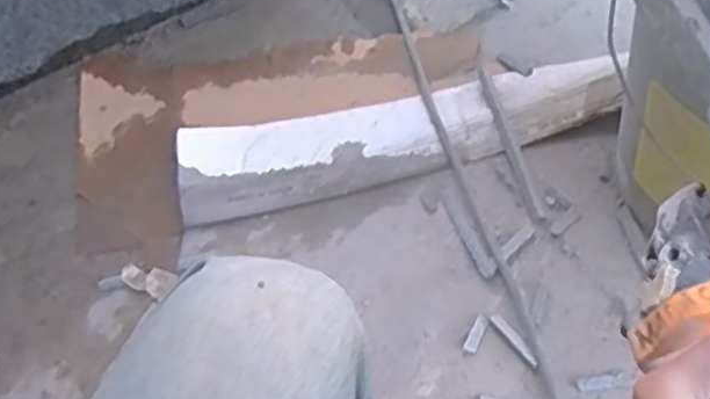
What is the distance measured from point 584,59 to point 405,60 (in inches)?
8.62

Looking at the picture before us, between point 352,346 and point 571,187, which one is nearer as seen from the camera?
point 352,346

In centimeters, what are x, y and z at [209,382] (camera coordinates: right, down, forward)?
(-6.1, 7.8, 31.6)

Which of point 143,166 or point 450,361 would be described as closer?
point 450,361

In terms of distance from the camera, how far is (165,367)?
323 mm

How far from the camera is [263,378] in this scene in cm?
31.5

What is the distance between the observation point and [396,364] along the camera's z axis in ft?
2.255

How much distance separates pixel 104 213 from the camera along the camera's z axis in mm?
847

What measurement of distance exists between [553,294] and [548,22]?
1.299 ft

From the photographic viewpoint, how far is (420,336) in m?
0.702

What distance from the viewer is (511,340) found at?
2.224 feet

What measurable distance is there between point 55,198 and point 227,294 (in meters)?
0.620

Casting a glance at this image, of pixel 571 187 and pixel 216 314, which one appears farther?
pixel 571 187

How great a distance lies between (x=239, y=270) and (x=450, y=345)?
15.50 inches

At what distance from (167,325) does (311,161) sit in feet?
1.662

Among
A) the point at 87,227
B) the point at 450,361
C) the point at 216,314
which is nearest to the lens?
the point at 216,314

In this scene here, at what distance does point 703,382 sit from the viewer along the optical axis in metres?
0.259

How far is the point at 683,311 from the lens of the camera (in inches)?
11.40

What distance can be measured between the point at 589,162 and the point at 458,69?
0.685 ft

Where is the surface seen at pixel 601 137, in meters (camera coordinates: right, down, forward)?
(0.279, -0.070, 0.793)

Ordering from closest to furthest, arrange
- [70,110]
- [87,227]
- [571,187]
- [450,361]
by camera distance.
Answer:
[450,361] < [571,187] < [87,227] < [70,110]

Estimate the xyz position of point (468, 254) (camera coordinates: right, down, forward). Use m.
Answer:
(0.119, 0.058, 0.742)

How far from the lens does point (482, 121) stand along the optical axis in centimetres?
83.2
